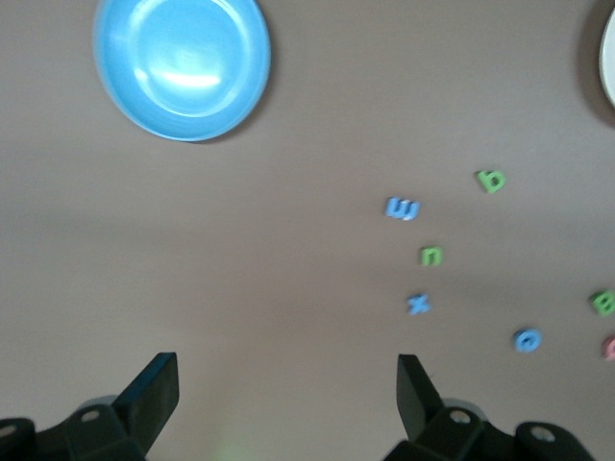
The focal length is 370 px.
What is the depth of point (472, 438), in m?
0.095
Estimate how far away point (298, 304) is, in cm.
52.0
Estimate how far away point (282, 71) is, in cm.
45.0
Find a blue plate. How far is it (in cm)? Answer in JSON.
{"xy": [181, 60], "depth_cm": 44.2}
